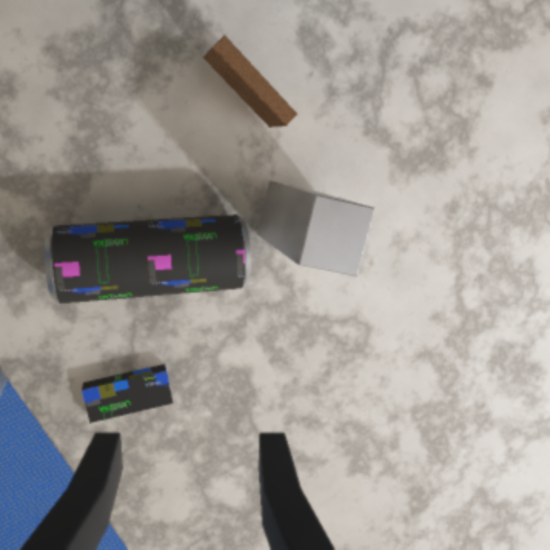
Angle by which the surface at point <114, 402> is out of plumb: 90 deg
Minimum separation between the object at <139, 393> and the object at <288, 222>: 12.2 centimeters
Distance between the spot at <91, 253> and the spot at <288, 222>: 12.7 centimeters
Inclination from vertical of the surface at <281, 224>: 0 deg
